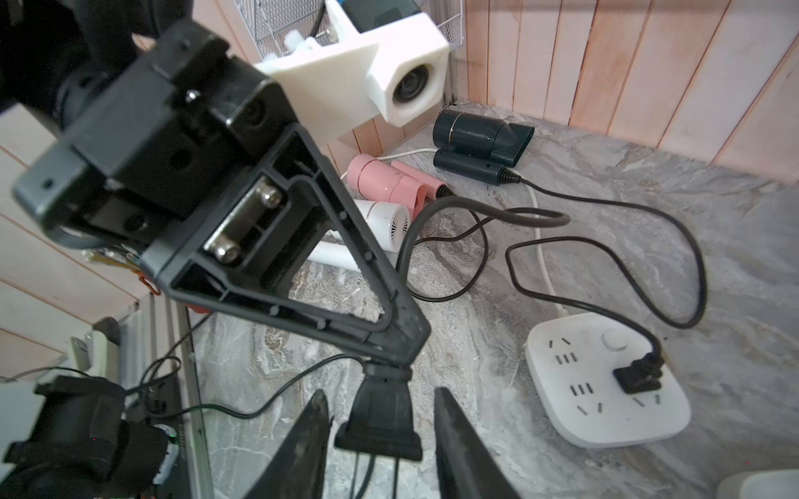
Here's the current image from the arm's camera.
Work out how far the gripper fingertips are from the seated plug @ (637, 376). Use a full sentence.
=> Distance from the claw tips to the seated plug @ (637, 376) is estimated at 0.236 metres.
